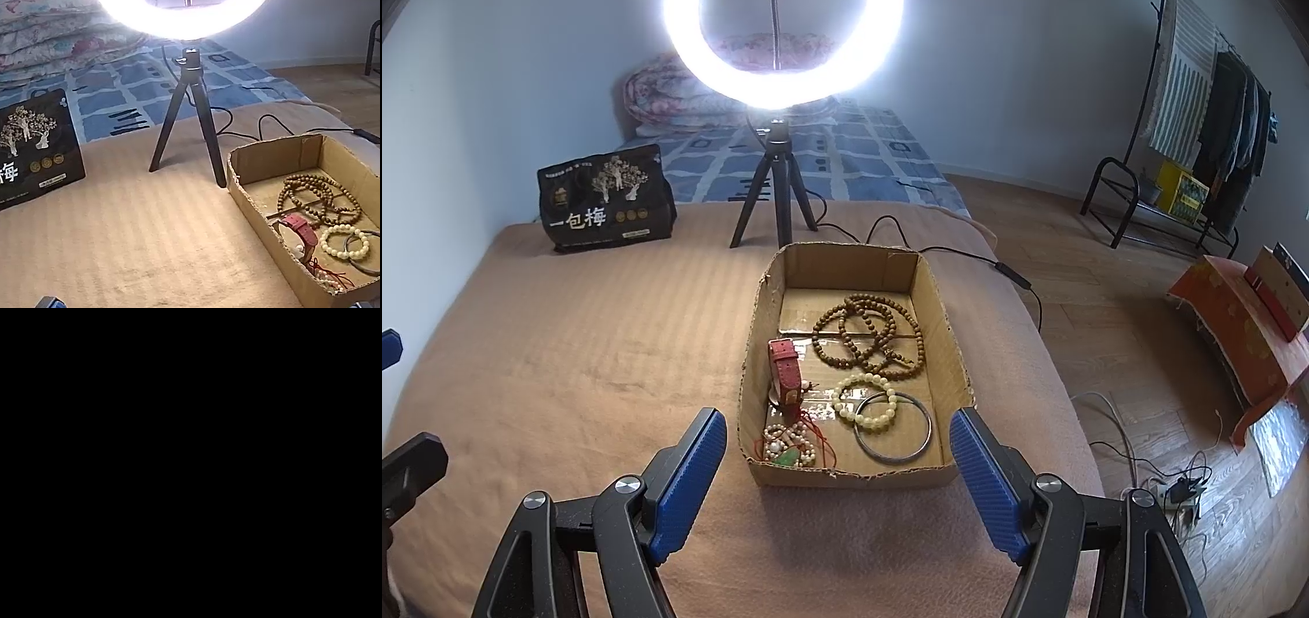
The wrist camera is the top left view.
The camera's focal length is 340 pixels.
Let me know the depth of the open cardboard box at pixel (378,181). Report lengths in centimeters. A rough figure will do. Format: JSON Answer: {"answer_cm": 39}
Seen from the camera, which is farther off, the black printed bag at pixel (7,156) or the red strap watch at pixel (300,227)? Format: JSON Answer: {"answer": "black printed bag"}
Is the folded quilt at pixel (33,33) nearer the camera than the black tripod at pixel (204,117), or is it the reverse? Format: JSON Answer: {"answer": "black tripod"}
